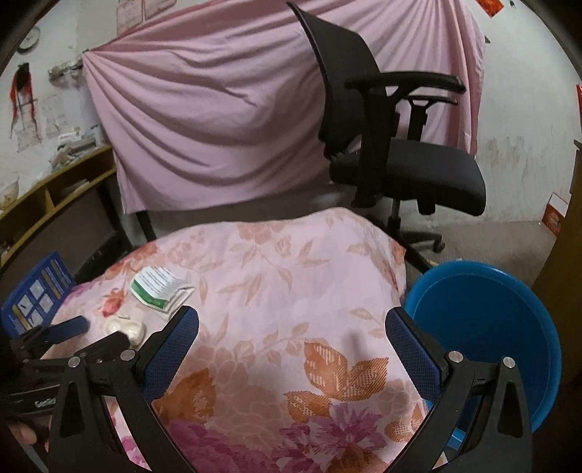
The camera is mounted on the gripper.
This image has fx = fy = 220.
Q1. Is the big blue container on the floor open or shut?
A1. Open

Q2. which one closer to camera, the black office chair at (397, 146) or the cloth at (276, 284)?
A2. the cloth

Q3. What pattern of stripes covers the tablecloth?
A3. No stripes; it's floral

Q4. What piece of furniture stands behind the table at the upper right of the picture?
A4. A black office chair

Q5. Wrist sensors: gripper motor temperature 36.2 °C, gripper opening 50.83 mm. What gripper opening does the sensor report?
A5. The gripper opening is reported as 50.83 mm.

